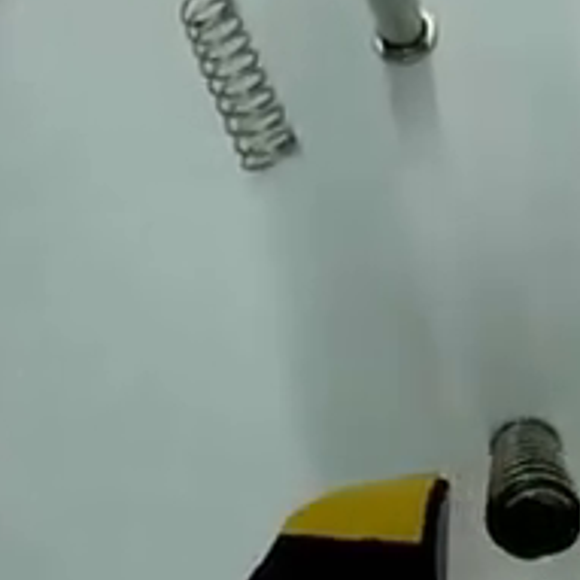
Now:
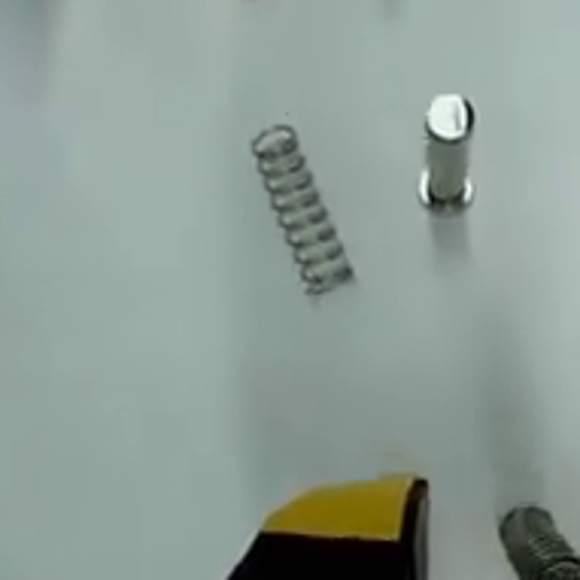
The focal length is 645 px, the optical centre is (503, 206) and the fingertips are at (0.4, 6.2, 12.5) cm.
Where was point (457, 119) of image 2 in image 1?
out of view
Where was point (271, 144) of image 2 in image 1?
[201, 7]
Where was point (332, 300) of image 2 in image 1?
[274, 175]
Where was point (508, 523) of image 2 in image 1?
[500, 439]
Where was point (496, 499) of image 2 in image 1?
[484, 413]
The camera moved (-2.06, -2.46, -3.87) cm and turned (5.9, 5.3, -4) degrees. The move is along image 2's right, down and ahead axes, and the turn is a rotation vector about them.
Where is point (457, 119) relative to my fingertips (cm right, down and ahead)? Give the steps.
Same point in image 1: out of view, so can't triangulate
Depth ≈ 15.2 cm
Right of the camera = (x - centre x) * depth / focal length = (457 - 503) * 15.2 / 645 = -1.1 cm
Down from the camera = (y - centre y) * depth / focal length = (119 - 206) * 15.2 / 645 = -2.1 cm
Offset = (right, down, depth) - fingertips = (-1.1, -2.1, 15.2) - (0.4, 6.2, 12.5) = (-1.5, -8.3, 2.7) cm
Would the fingertips close on that exact spot? no
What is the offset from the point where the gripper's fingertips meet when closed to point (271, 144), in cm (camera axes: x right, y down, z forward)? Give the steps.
Same point in image 1: (201, 7)
Lens distortion: too large to triangulate
Depth ≈ 20.2 cm
Right of the camera ≈ -7.6 cm
Down from the camera ≈ -2.1 cm
Offset = (right, down, depth) - fingertips = (-7.6, -2.1, 20.2) - (0.4, 6.2, 12.5) = (-8.0, -8.3, 7.7) cm
Would the fingertips close on that exact spot? no
